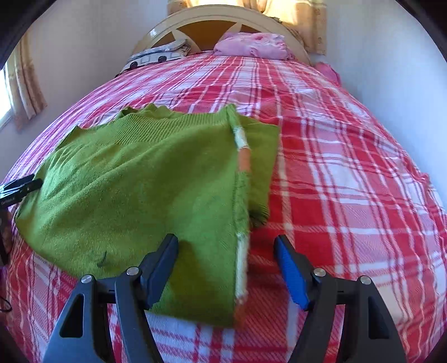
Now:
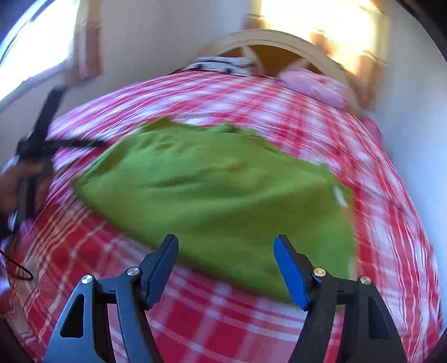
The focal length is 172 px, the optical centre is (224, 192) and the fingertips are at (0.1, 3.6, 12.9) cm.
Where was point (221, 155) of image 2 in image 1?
[102, 143]
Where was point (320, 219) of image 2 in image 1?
[196, 177]
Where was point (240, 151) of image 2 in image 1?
[123, 132]
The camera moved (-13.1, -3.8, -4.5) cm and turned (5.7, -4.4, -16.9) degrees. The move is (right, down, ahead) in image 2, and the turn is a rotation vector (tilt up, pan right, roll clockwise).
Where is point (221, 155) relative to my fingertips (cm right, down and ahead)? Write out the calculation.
Same point in image 1: (102, 143)
Lens distortion: too large to triangulate
Depth by eye: about 26.2 cm
Right of the camera: about -0.5 cm
Down from the camera: about -5.8 cm
From the fingertips = (right, down, depth) - fingertips = (-0.5, -5.8, 26.2) - (0.1, 3.6, 12.9) = (-0.6, -9.4, 13.3) cm
Between the fingers? no
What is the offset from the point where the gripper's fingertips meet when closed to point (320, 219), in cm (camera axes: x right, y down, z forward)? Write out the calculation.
Same point in image 1: (196, 177)
Lens distortion: too large to triangulate
Depth by eye: about 19.1 cm
Right of the camera: about 12.2 cm
Down from the camera: about 3.4 cm
From the fingertips = (right, down, depth) - fingertips = (12.2, 3.4, 19.1) - (0.1, 3.6, 12.9) = (12.1, -0.2, 6.2) cm
Between the fingers? no
